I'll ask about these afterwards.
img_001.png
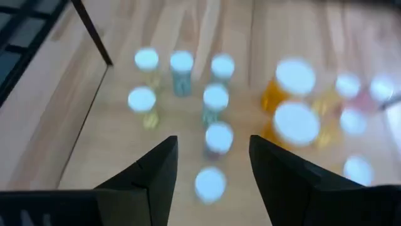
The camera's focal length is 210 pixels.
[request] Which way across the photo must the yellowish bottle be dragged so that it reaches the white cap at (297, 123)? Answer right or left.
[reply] right
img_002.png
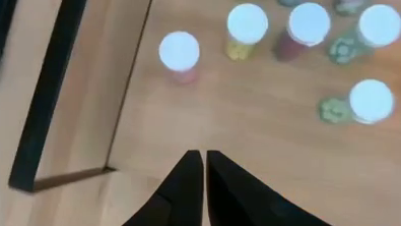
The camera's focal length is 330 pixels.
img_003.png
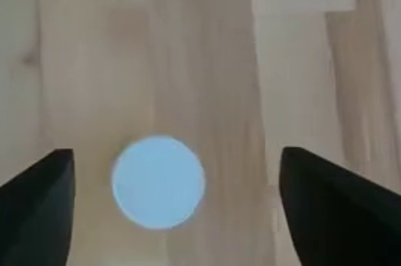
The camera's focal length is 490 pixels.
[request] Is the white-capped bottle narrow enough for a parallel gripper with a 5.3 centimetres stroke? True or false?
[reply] true
